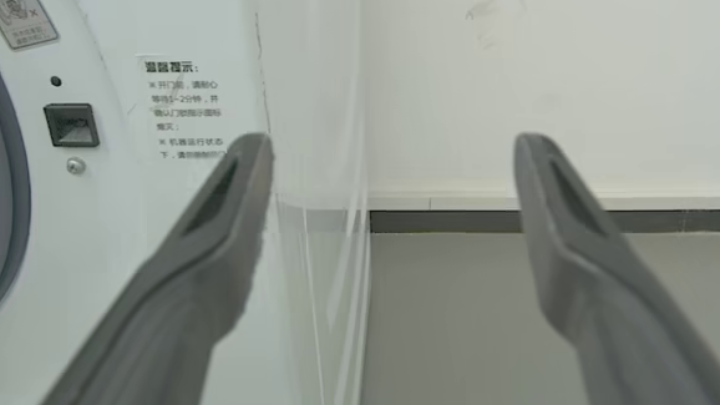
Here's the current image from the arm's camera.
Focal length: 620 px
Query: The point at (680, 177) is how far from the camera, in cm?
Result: 93.0 cm
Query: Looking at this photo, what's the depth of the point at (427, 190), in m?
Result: 0.994 m
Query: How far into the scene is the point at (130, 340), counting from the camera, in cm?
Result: 7.5 cm
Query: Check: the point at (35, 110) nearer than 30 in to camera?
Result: yes
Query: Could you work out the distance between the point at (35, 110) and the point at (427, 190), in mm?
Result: 747 mm
